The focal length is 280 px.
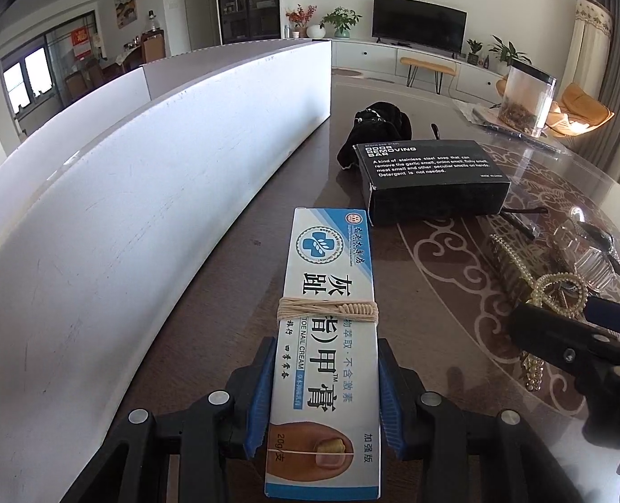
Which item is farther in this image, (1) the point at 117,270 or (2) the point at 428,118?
(2) the point at 428,118

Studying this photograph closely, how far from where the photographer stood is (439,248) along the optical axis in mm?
169

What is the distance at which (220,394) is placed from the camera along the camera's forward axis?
0.249 ft

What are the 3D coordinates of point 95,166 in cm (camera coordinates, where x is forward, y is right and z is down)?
(7.5, -7.8, -3.3)

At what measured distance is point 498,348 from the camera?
0.395 ft

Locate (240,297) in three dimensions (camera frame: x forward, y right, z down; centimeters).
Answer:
(14.9, -3.9, 2.5)

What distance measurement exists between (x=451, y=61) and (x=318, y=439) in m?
2.89

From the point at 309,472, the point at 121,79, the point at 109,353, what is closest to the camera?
the point at 309,472

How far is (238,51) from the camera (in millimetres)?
267

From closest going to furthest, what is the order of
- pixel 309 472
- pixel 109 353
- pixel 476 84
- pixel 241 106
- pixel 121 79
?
pixel 309 472 < pixel 109 353 < pixel 241 106 < pixel 121 79 < pixel 476 84

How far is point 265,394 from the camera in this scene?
8.8 cm

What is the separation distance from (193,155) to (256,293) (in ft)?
0.27

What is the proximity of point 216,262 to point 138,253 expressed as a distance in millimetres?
61

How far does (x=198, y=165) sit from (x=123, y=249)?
0.06 meters

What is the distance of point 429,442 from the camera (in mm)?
57

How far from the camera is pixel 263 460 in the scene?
0.304 ft

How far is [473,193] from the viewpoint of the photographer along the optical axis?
0.521 ft

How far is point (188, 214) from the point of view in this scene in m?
0.14

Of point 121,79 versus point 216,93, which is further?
point 121,79

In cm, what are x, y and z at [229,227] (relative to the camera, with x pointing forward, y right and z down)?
(18.3, -5.5, -1.7)

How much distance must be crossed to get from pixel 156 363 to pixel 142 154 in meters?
0.10

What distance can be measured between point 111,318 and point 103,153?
70 millimetres

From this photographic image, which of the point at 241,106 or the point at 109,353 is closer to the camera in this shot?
the point at 109,353
